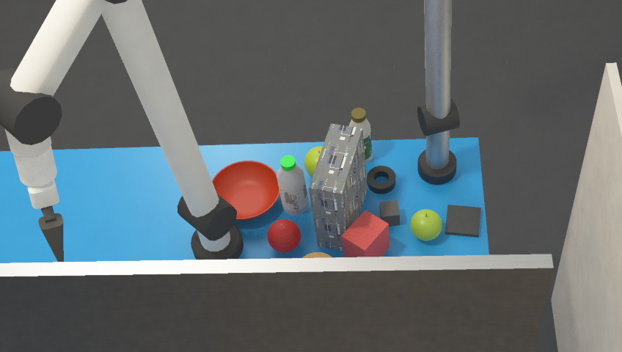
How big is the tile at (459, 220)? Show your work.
Physical size ≈ 6.6 cm
Endpoints: (446, 219), (479, 222)
Size in pixels = sqrt((479 - 446)^2 + (222 - 219)^2) = 33 px
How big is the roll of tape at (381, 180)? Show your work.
Physical size ≈ 6.0 cm
Endpoints: (367, 180), (395, 180)
Size in pixels = 395 - 367 = 28 px
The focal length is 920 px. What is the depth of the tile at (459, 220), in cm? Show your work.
Depth = focal length * physical size / size in pixels = 920 * 6.6 / 33 = 184.0 cm
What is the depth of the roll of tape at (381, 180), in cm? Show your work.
Depth = focal length * physical size / size in pixels = 920 * 6.0 / 28 = 197.1 cm
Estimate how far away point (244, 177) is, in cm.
197.8
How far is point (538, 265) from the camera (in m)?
1.11
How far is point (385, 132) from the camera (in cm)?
299.7
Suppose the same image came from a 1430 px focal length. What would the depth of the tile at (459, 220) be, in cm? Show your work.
Depth = focal length * physical size / size in pixels = 1430 * 6.6 / 33 = 286.0 cm
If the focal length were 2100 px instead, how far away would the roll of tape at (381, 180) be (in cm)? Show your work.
Depth = focal length * physical size / size in pixels = 2100 * 6.0 / 28 = 450.0 cm
